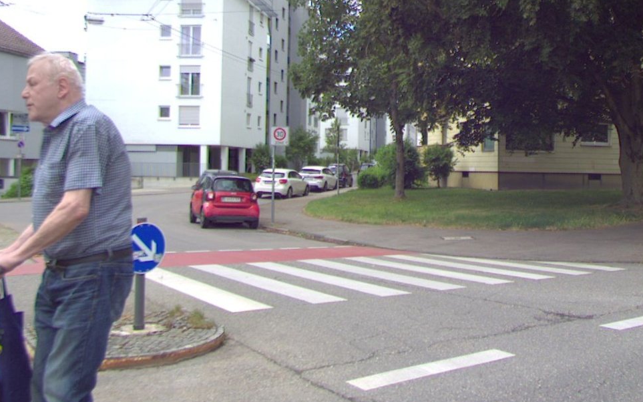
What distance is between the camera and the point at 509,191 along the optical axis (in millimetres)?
28933

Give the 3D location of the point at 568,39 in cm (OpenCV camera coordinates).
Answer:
(627, -394, 1606)

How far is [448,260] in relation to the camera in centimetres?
1202

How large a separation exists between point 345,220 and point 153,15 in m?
34.4

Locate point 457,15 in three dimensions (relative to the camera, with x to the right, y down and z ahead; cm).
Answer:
(339, -445, 1604)

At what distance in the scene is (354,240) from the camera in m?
16.0

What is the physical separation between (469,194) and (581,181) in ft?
26.7

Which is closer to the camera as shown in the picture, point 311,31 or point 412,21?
point 412,21

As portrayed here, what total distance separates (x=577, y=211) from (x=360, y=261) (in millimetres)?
11128

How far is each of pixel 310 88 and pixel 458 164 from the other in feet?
35.2

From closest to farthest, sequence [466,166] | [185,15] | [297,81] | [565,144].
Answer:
[297,81], [565,144], [466,166], [185,15]

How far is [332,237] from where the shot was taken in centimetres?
1683

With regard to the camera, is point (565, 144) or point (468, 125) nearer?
point (468, 125)

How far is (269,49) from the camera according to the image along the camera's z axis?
59762 mm

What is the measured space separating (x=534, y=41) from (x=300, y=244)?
712 centimetres

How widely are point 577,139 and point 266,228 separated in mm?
14235

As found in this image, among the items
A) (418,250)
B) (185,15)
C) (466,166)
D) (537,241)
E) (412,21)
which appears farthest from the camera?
(185,15)

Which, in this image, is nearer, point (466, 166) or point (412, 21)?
point (412, 21)

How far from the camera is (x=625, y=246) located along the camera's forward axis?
45.1ft

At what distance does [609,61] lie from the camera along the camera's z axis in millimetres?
16384

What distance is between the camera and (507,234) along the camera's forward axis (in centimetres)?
1603

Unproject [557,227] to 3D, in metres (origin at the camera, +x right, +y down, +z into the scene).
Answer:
(6.33, 0.71, 17.29)

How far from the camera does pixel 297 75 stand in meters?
29.6
